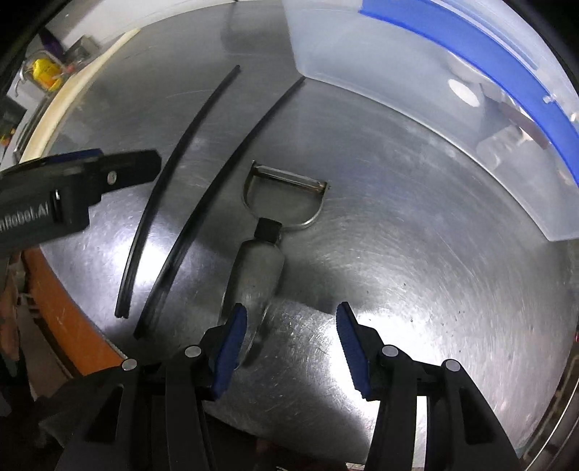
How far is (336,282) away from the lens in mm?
141

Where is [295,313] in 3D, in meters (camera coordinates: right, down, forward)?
(0.004, 0.037, 0.139)

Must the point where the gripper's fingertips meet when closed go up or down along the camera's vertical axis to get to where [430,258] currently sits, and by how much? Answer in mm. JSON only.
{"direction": "up", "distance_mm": 34}

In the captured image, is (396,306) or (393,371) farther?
(396,306)

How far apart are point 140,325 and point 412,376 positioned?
0.183 m

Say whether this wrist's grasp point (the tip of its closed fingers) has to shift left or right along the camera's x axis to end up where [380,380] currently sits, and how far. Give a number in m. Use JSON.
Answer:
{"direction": "right", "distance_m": 0.030}

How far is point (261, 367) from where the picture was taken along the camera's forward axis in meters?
0.134

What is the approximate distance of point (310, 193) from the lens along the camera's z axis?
151 millimetres

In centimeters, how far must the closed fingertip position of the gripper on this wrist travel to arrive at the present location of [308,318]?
1.5

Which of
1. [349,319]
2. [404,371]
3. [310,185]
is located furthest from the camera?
[310,185]

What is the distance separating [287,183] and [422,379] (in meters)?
0.141

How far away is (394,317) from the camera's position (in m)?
0.133

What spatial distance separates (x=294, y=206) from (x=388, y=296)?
0.286ft

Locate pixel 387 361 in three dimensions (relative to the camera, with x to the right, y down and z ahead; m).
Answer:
(0.035, 0.038, 0.068)

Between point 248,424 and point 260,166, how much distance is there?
19.0 centimetres

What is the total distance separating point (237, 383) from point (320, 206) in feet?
0.438

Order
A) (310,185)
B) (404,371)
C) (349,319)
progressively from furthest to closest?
(310,185) → (349,319) → (404,371)

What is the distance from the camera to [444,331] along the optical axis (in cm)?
12.6

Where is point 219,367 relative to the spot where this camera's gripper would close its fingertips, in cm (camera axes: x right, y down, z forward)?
(-2.7, 0.5, -5.7)

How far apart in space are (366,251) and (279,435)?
0.484 ft

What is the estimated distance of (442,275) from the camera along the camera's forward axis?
0.130 metres

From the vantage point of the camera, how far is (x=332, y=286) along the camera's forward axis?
0.461 feet

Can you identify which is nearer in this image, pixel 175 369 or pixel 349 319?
pixel 175 369

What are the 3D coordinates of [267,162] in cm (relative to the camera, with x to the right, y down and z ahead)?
(-1.6, -6.8, 15.5)

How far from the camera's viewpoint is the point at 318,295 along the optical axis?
5.51 inches

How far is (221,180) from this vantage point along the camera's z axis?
15.6 centimetres

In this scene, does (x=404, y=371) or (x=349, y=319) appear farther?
(x=349, y=319)
